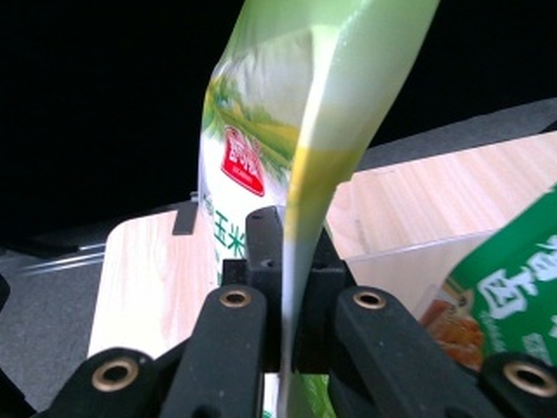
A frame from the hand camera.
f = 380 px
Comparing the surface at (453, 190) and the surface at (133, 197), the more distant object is the surface at (133, 197).
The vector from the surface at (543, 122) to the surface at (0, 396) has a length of 1.422 m.
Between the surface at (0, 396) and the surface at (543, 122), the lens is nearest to the surface at (0, 396).
